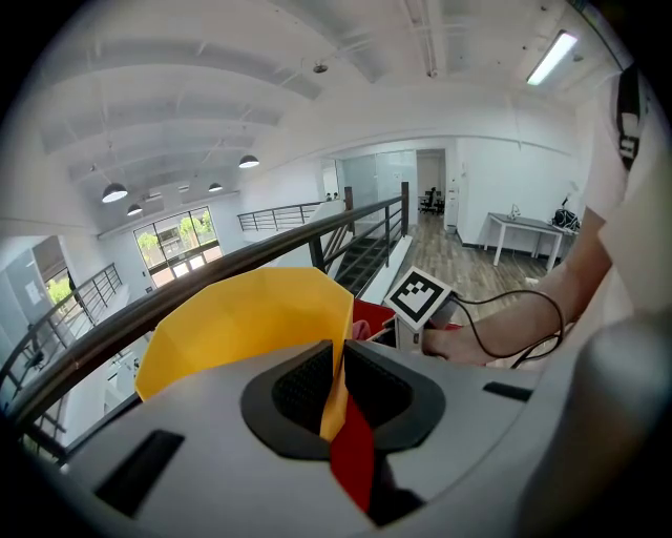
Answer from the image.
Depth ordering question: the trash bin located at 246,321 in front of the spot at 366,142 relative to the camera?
yes
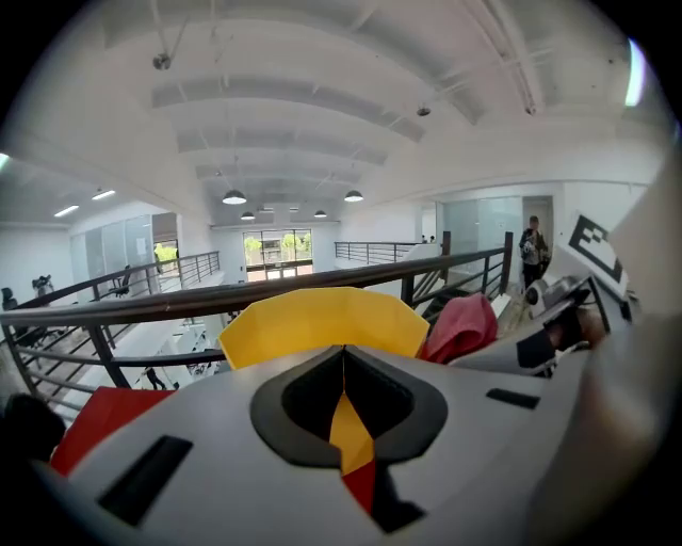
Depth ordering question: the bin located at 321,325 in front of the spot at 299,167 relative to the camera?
yes
